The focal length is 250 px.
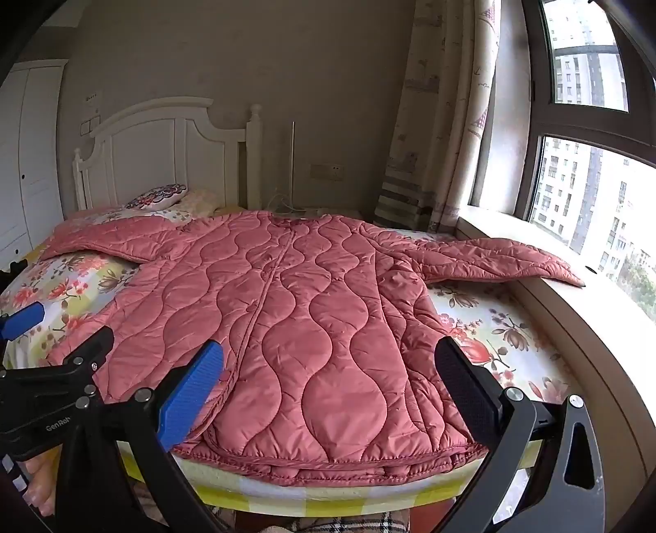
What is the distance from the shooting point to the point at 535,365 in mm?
258

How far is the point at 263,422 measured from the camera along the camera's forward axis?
0.580 ft

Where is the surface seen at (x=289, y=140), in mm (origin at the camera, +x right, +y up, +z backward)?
(-203, 661, -1148)

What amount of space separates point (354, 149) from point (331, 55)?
541 millimetres

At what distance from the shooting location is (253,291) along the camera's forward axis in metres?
0.345

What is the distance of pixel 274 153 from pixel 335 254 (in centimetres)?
95.0

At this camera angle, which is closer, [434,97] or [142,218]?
[142,218]

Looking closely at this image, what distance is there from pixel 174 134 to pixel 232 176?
0.450 metres

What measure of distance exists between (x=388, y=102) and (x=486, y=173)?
638mm

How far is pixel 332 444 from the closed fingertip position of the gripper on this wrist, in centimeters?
10.9

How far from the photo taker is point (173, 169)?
3.736 feet

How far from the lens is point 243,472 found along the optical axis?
149mm

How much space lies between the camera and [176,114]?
0.996 metres

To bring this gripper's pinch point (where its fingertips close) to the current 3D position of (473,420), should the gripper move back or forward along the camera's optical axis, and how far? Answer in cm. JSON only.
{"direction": "back", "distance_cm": 6.6}

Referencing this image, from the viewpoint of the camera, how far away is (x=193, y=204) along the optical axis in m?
1.053

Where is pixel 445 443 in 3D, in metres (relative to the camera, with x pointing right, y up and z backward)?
(0.101, -0.150, -0.165)

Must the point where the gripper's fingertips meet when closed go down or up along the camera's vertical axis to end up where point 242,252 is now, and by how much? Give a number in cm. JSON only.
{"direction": "up", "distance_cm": 7.1}

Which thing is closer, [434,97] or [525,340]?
[525,340]

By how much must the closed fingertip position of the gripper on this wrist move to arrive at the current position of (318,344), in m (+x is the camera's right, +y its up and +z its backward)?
(-0.013, -0.043, -0.136)

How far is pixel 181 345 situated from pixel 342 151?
47.24 inches

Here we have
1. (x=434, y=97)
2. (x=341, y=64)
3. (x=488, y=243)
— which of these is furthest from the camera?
(x=341, y=64)

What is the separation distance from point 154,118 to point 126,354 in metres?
1.442

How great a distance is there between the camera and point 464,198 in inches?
24.87

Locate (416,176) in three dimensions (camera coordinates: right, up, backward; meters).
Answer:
(0.348, 0.377, -0.921)

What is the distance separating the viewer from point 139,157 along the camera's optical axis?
3.513 ft

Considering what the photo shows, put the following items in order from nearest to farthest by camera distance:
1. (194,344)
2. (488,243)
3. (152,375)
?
(152,375), (194,344), (488,243)

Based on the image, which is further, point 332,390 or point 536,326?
point 536,326
